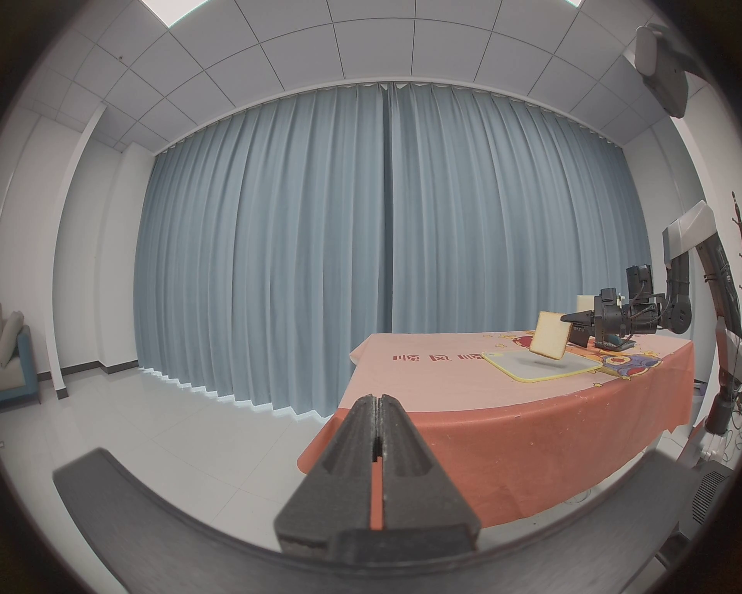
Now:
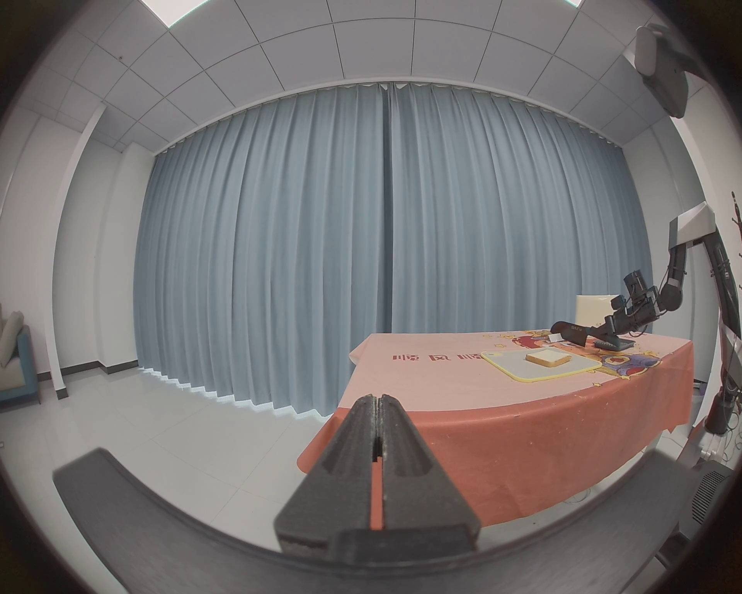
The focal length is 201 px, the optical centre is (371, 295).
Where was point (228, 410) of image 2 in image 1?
[229, 410]
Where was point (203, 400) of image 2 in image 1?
[204, 399]
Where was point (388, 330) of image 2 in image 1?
[389, 330]
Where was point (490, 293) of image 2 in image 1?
[490, 293]
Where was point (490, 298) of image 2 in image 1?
[491, 298]
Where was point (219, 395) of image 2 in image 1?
[220, 394]
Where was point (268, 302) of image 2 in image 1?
[268, 303]
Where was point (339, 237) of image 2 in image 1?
[339, 237]
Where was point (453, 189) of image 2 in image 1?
[453, 189]
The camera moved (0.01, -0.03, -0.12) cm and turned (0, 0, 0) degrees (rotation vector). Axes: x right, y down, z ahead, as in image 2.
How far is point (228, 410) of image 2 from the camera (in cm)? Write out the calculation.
In image 1: (229, 410)
Lens distortion: too large to triangulate
Depth by eye ≈ 127.1 cm
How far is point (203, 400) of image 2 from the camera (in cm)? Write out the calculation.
In image 1: (204, 399)
Lens distortion: too large to triangulate
Depth by eye ≈ 133.6 cm
